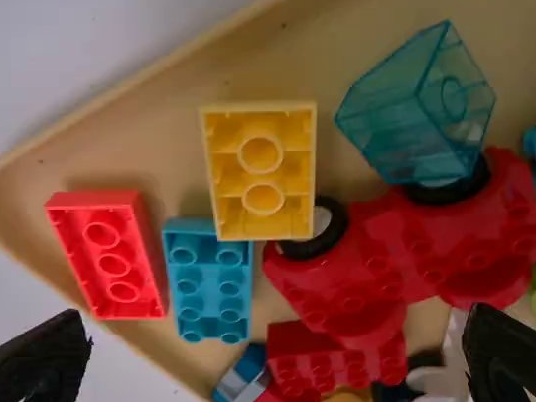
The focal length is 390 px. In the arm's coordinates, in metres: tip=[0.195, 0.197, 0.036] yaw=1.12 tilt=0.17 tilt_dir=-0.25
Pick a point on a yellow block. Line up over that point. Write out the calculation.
Yellow block: pixel (300, 173)
Going straight down, the gripper lands at: (270, 216)
Error right in the picture ≈ 0.010 m
Error up in the picture ≈ 0.015 m
Picture right, in the arm's axes = (cos(yaw), sin(yaw)) = (cos(1.12), sin(1.12)) = (0.436, 0.900)
Picture up, in the arm's axes = (-sin(yaw), cos(yaw)) = (-0.900, 0.436)
Move = error right × picture right + error up × picture up = 0.010 × (0.436, 0.900) + 0.015 × (-0.900, 0.436) = (-0.009, 0.016) m
Goal = tip + move = (0.195, 0.197) + (-0.009, 0.016) = (0.186, 0.213) m
Length of the move = √((-0.009)² + 0.016²) = 0.018 m
Lined up to begin with (within 0.02 m)? 0.018 < 0.02, so yes
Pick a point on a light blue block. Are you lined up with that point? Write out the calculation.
Light blue block: pixel (210, 283)
Going straight down, the gripper lands at: (270, 216)
Error right in the picture ≈ -0.024 m
Error up in the picture ≈ -0.035 m
Picture right, in the arm's axes = (cos(yaw), sin(yaw)) = (cos(1.12), sin(1.12)) = (0.436, 0.900)
Picture up, in the arm's axes = (-sin(yaw), cos(yaw)) = (-0.900, 0.436)
Move = error right × picture right + error up × picture up = -0.024 × (0.436, 0.900) + (-0.035) × (-0.900, 0.436) = (0.021, -0.037) m
Goal = tip + move = (0.195, 0.197) + (0.021, -0.037) = (0.216, 0.160) m
Length of the move = √(0.021² + (-0.037)²) = 0.043 m
Lined up (within 0.02 m)? 0.043 ≥ 0.02, so no
